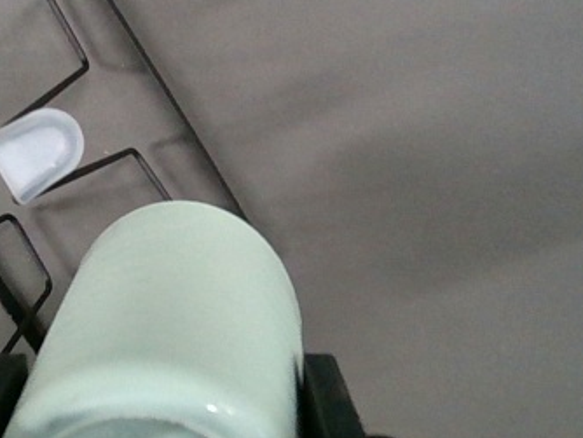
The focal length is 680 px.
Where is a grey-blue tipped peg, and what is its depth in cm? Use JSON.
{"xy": [34, 156], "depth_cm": 18.5}
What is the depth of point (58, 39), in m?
0.328
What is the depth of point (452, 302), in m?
0.350
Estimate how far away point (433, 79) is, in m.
0.324
